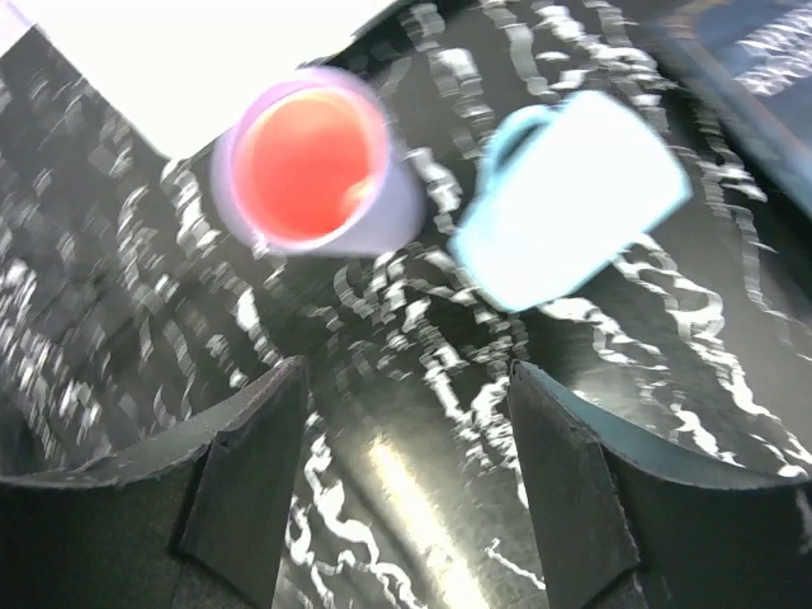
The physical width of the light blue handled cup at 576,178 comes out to 4.6 inches.
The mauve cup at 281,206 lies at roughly 10.8 inches from the camera.
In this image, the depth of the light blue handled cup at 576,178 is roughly 10.1 inches.
